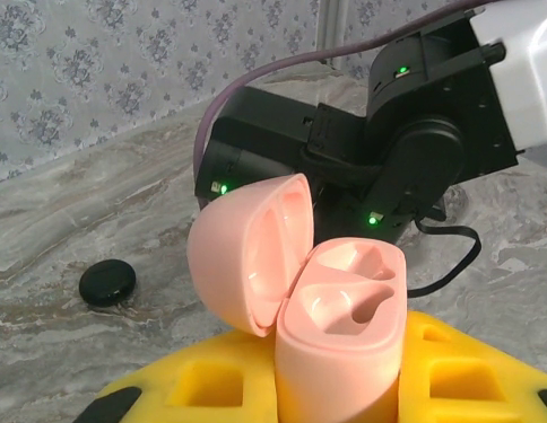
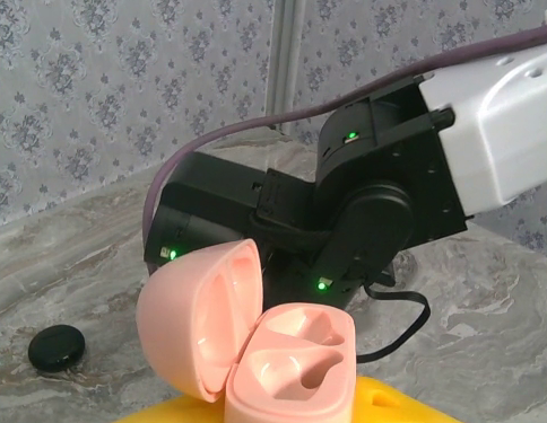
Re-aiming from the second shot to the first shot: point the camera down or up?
down
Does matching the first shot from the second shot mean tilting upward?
no
